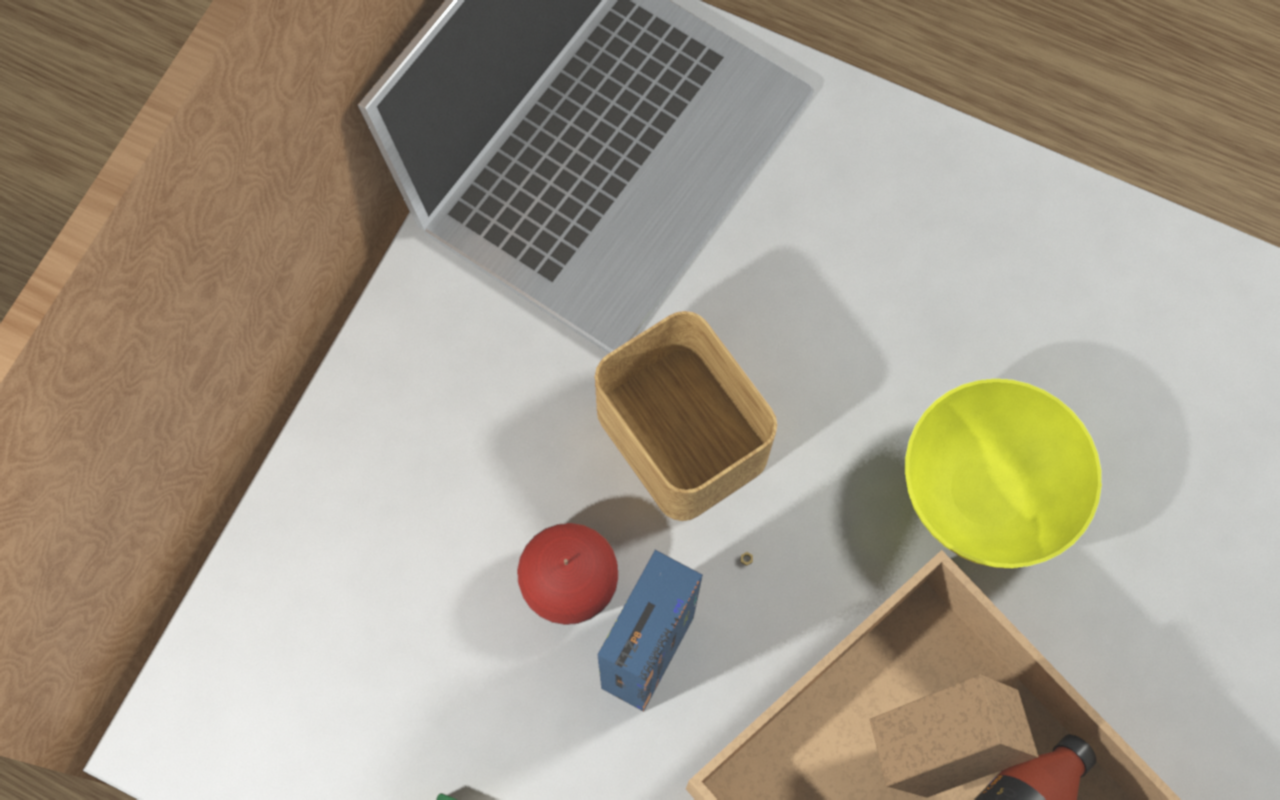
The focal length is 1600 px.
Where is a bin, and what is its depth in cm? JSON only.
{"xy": [684, 415], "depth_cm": 133.2}
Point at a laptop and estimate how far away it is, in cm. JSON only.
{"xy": [578, 145], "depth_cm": 140.0}
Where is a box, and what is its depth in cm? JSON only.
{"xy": [649, 630], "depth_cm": 110.9}
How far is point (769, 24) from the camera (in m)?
2.223
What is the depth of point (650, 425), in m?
1.329
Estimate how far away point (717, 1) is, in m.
2.234
